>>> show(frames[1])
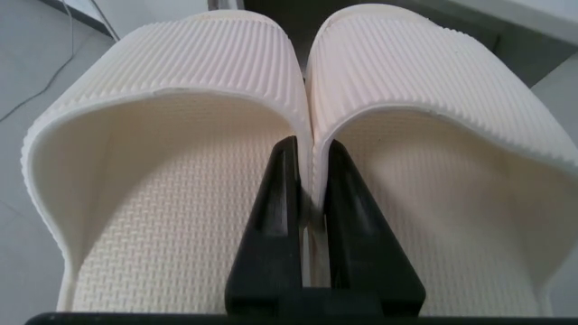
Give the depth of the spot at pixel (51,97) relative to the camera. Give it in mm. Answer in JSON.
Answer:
{"result_mm": 1075}
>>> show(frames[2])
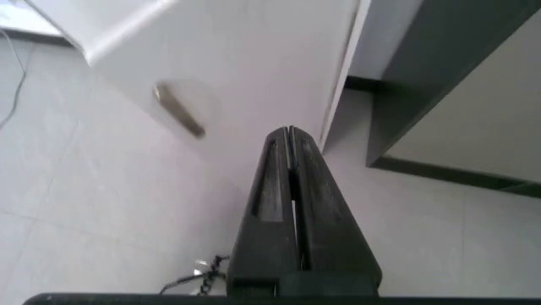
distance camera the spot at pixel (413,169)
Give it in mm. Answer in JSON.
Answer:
{"result_mm": 972}
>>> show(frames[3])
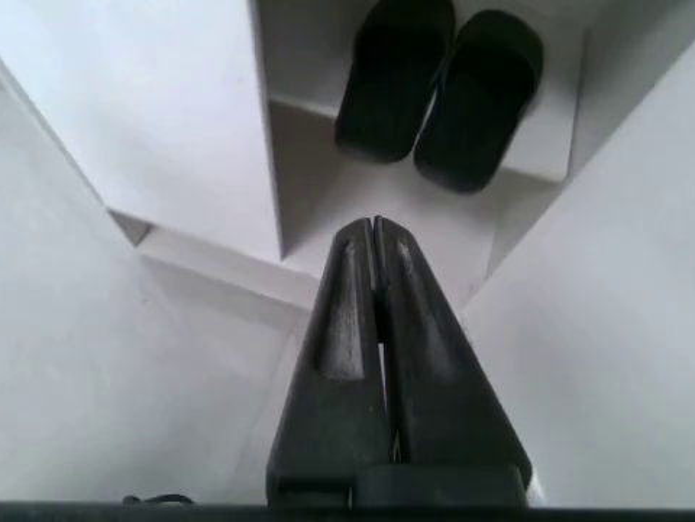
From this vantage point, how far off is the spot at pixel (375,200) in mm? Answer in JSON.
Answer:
{"result_mm": 668}
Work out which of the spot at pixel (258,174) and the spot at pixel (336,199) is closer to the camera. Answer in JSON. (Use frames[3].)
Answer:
{"result": "spot at pixel (258,174)"}
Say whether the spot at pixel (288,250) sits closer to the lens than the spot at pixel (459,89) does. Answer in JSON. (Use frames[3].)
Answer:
{"result": false}
